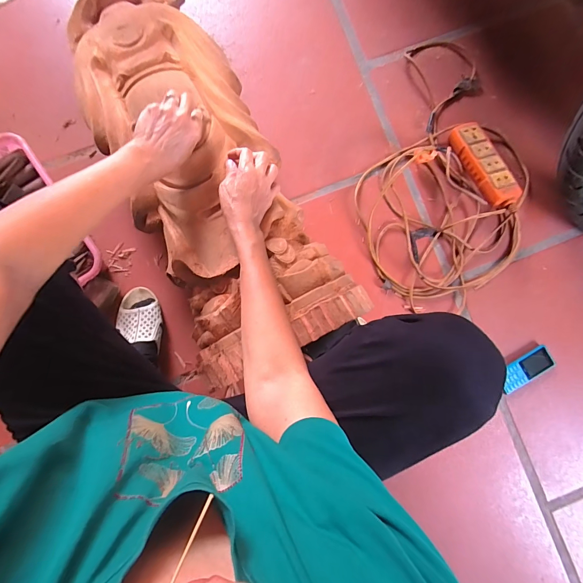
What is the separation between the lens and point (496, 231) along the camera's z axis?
700mm

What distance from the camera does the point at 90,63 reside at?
54.2cm

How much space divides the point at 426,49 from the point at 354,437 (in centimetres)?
82.8

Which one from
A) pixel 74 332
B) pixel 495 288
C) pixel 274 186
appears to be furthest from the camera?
pixel 495 288

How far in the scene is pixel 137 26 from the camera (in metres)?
0.544

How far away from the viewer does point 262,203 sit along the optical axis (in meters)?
0.489

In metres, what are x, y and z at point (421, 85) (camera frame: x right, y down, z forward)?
(0.289, -0.456, 0.726)

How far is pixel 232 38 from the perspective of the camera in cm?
71.9

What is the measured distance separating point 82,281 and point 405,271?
62.9cm

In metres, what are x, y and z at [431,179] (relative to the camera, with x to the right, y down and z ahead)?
(0.307, -0.244, 0.717)

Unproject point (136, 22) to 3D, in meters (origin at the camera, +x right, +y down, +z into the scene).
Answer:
(-0.258, -0.447, 0.545)

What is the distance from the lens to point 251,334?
1.317 feet

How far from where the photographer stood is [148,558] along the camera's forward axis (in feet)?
0.637

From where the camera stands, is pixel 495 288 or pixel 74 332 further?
pixel 495 288

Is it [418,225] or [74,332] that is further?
[418,225]

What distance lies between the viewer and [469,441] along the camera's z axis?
2.322 ft

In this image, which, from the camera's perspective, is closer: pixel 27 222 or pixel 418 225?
pixel 27 222

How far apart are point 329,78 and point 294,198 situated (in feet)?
0.895

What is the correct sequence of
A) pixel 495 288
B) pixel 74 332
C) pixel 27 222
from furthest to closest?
pixel 495 288
pixel 74 332
pixel 27 222

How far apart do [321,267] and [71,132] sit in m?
0.621

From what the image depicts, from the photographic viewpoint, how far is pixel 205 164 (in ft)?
1.701

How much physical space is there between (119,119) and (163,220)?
176 millimetres

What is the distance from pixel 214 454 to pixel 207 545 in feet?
0.262
